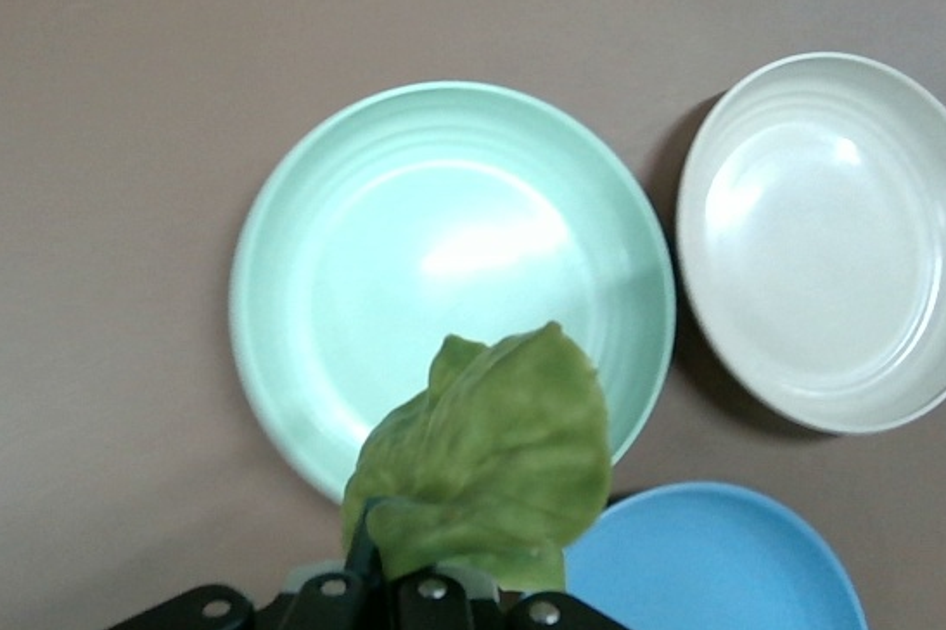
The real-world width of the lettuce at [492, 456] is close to 5.5 centimeters.
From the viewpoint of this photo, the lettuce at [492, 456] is 13.7 centimeters away.
